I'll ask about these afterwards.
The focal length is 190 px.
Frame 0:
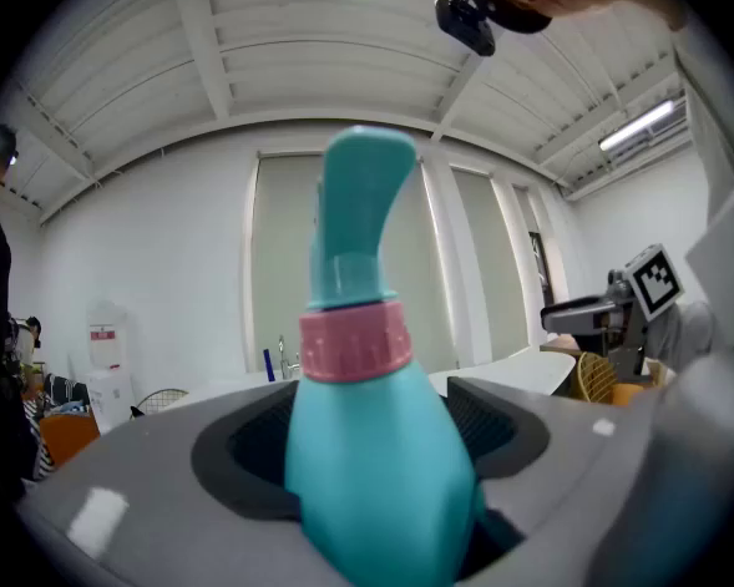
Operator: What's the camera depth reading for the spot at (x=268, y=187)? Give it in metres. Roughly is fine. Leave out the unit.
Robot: 1.3
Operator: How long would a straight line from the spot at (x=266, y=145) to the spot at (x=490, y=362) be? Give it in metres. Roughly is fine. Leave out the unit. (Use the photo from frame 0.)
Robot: 2.5
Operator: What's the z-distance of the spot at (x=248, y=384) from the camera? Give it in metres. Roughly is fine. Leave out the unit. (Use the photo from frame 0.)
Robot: 0.8
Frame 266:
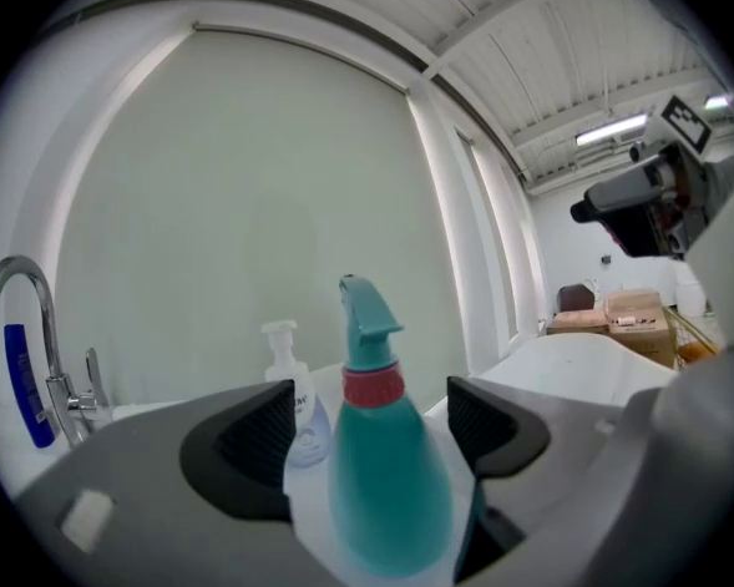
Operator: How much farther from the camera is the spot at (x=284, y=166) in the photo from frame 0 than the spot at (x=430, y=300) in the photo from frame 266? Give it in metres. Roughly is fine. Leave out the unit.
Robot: 0.6
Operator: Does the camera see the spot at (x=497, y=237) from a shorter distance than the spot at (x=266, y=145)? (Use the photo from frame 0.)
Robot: No
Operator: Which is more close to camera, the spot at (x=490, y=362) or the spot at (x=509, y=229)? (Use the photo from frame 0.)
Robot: spot at (x=490, y=362)
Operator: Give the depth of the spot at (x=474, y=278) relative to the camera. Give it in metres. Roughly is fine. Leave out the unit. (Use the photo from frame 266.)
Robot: 0.9
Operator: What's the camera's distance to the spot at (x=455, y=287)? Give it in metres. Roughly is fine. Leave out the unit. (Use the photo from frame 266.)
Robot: 0.9
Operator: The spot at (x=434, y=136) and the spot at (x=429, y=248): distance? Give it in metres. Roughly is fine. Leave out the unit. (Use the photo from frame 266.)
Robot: 0.8
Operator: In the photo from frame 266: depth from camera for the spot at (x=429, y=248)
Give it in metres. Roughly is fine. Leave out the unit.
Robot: 0.8
